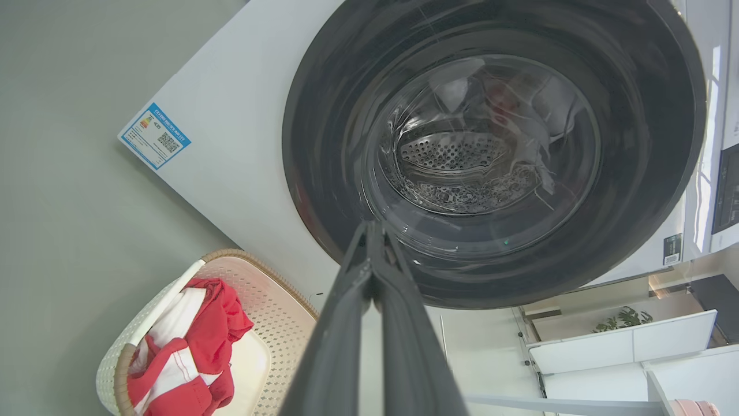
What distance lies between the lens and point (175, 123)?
357 millimetres

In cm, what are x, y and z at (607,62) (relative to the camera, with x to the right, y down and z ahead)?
(21.6, -14.3, 24.6)

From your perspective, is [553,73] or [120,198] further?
[120,198]

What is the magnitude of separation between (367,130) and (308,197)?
11.1 centimetres

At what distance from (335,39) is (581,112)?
0.260m

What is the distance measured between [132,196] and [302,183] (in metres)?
0.294

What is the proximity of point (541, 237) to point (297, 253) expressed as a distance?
1.219 feet

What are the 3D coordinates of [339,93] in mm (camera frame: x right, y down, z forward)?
(-31, -128, 286)

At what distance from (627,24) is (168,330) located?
21.61 inches

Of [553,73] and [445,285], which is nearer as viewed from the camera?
[553,73]

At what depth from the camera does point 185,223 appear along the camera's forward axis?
47.8 centimetres

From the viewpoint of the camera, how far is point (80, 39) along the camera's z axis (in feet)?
1.370

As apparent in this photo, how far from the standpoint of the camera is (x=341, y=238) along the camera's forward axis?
401mm

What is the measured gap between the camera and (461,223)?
1.410 feet

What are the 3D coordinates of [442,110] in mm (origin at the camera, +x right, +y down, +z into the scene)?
(82, -124, 322)

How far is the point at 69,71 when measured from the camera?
1.288 feet

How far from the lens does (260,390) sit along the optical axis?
48.9 centimetres

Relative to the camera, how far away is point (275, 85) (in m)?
0.313

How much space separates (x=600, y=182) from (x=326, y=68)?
0.326 m

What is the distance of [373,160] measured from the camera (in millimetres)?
357

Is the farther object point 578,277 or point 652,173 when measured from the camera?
point 578,277
